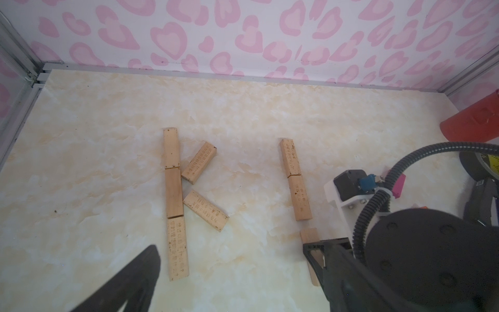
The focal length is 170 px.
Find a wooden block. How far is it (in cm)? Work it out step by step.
Location: (205, 209)
Endpoints: (187, 195), (224, 224)
Size in the image = sqrt((224 - 187)**2 + (224 - 195)**2) = 47 px
Actual size ~ 7.4 cm
Distance from the camera = focal length * actual size / size in the image = 170 * 7.4 / 47 = 26.8 cm
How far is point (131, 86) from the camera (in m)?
0.375
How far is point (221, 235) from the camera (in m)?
0.277
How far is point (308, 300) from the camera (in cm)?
26.0
